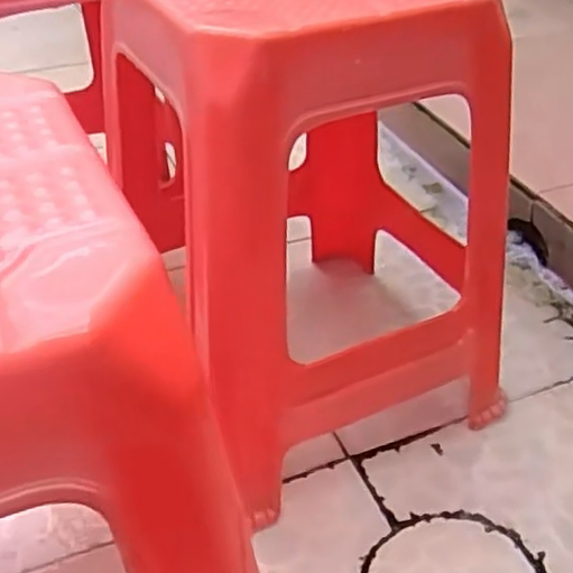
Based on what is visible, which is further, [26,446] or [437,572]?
[437,572]

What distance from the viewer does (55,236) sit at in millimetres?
321

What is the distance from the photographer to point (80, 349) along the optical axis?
0.272 metres

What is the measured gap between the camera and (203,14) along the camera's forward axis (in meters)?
0.545

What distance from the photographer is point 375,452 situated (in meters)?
0.798

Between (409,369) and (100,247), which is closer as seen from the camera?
(100,247)

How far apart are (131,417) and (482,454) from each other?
58.4 centimetres

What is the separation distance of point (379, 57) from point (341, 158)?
349 mm

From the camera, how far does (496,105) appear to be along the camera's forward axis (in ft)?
2.042

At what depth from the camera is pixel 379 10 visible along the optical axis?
1.810ft

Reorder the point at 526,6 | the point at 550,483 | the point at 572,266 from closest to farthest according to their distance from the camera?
the point at 550,483 → the point at 572,266 → the point at 526,6

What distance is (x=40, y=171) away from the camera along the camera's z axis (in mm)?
363

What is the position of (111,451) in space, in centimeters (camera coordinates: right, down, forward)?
(-6.7, 6.3, 29.6)

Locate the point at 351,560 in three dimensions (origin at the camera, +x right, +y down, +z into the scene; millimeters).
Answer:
(60, 251, 701)

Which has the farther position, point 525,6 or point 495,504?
point 525,6

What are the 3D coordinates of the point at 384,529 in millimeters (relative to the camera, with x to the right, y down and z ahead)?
(93, 232, 727)

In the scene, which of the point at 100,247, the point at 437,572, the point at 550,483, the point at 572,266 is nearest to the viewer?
the point at 100,247

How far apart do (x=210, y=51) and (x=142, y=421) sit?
30.4cm

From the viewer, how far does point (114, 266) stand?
30.2cm

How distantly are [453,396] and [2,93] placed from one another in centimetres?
59.0

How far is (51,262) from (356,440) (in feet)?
1.816

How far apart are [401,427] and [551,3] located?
124.3cm

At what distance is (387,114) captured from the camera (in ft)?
4.158
